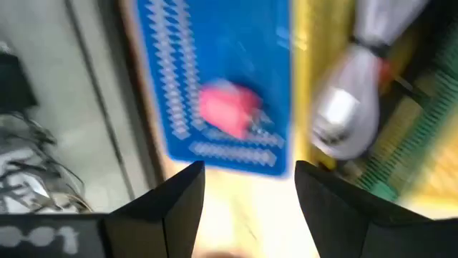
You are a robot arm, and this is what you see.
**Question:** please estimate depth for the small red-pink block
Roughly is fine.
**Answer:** Roughly 192 mm.

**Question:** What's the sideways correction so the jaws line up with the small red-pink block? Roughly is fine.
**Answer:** 11 mm left.

